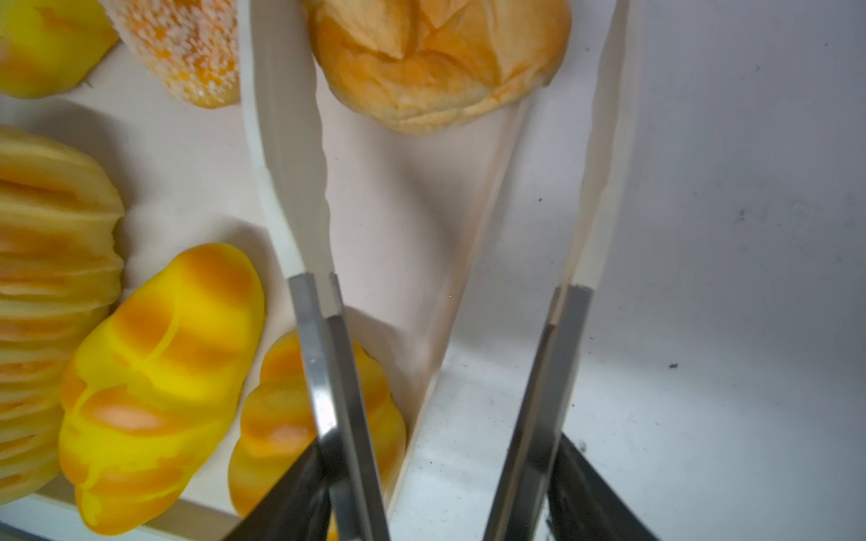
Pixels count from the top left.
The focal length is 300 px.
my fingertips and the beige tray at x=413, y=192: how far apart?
0.093 metres

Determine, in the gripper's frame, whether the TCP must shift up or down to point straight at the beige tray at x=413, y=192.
up

